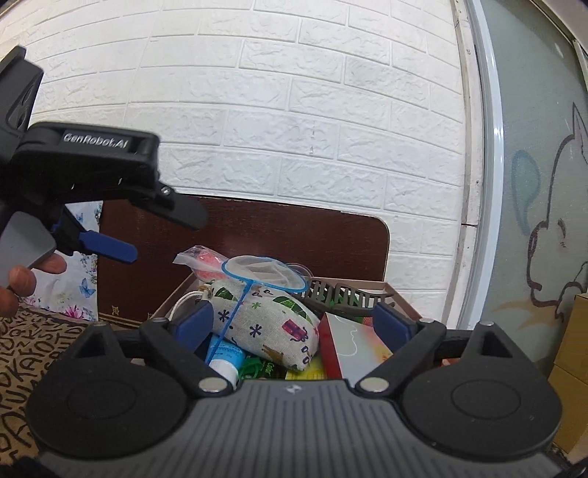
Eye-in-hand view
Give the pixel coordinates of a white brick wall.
(294, 110)

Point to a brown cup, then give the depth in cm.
Not in this picture.

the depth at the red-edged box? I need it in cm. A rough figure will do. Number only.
20

